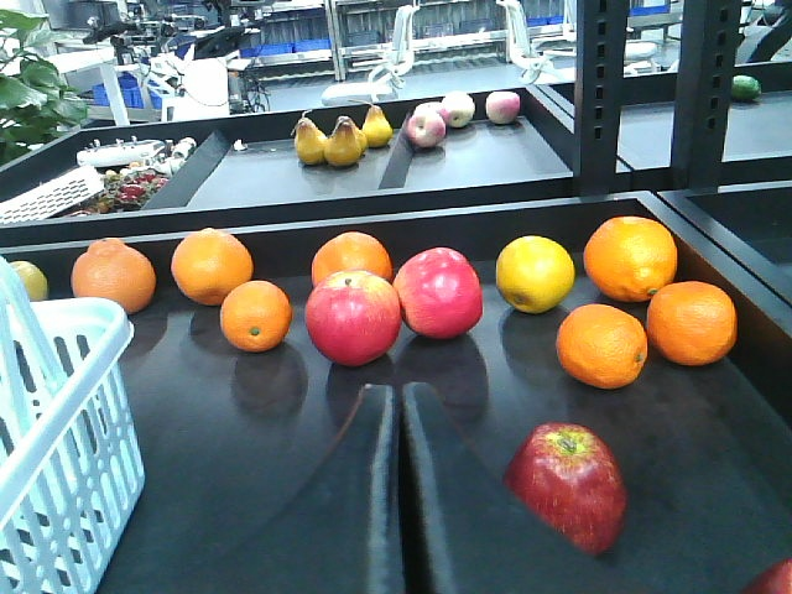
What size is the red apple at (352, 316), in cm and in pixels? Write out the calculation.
Actual span: about 9.2 cm
Edges: (352, 271), (352, 365)
Apparent span = 365 - 271 = 94 px
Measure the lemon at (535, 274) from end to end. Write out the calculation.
Actual span: about 8.0 cm
Edges: (496, 274), (574, 274)
Apparent span = 574 - 496 = 78 px
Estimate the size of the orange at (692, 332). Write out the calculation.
Actual span: about 7.4 cm
Edges: (692, 281), (692, 364)
Apparent span = 364 - 281 = 83 px
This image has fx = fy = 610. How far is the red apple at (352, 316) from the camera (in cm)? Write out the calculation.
Depth = focal length * actual span / apparent span = 610 * 9.2 / 94 = 59.7 cm
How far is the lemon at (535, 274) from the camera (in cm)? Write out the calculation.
Depth = focal length * actual span / apparent span = 610 * 8.0 / 78 = 62.6 cm
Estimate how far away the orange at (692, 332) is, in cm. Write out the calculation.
Depth = focal length * actual span / apparent span = 610 * 7.4 / 83 = 54.4 cm
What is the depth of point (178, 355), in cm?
66.7
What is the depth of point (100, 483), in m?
0.414
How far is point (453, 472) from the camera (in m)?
0.085
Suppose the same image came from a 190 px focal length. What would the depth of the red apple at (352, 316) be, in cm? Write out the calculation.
Depth = focal length * actual span / apparent span = 190 * 9.2 / 94 = 18.6 cm
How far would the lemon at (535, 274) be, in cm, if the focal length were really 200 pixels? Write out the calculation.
Depth = focal length * actual span / apparent span = 200 * 8.0 / 78 = 20.5 cm
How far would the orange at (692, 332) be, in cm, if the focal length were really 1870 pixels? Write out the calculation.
Depth = focal length * actual span / apparent span = 1870 * 7.4 / 83 = 166.7 cm
